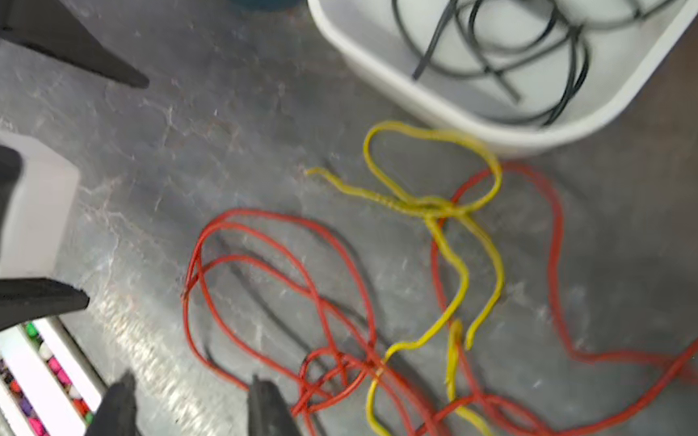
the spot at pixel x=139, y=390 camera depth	332 mm
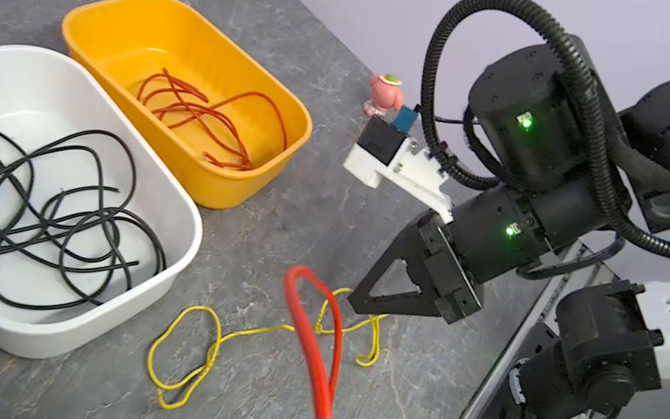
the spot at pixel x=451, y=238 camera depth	347 mm
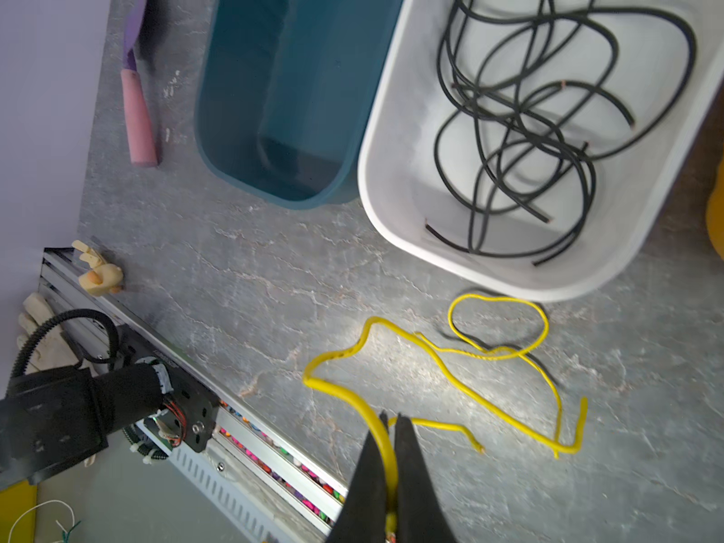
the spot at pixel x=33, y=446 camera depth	290 mm
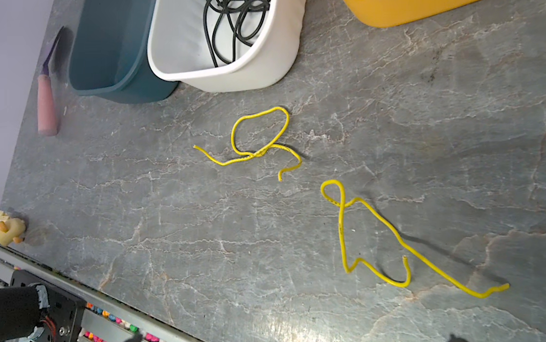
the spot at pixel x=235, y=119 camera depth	359 mm
